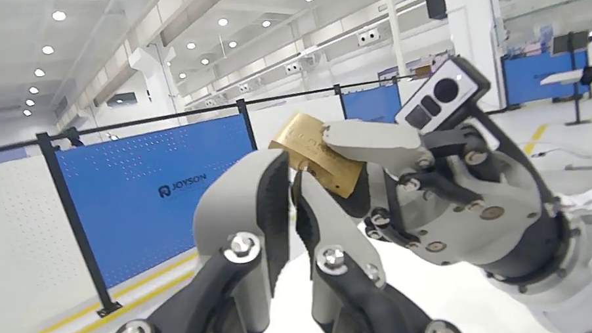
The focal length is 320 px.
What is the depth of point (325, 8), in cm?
636.4
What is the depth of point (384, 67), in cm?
619.6
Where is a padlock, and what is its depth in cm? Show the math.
Location: (309, 148)
Edges: (284, 125), (356, 184)
Span in the image = sqrt((356 - 284)^2 + (184 - 125)^2) = 93 px
Actual span ≈ 4.5 cm
Depth = focal length * actual span / span in the image = 320 * 4.5 / 93 = 15.5 cm
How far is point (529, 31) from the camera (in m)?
4.87
